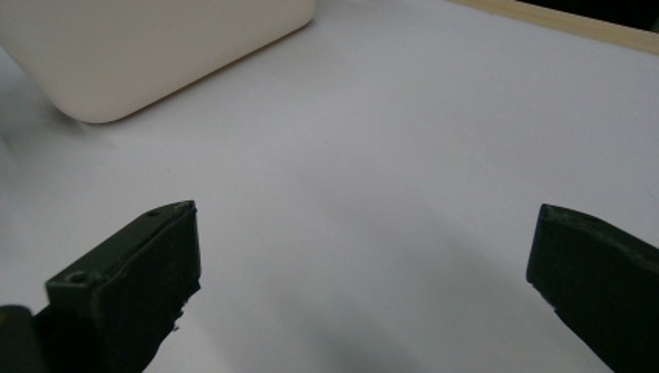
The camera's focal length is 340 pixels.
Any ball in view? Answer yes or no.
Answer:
no
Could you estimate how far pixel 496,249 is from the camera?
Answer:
Roughly 16.5 centimeters from the viewpoint.
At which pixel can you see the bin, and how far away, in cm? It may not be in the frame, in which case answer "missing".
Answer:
146,47, 23.2 centimeters
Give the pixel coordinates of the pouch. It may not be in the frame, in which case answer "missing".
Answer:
missing
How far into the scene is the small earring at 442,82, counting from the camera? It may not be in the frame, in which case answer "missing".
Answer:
missing
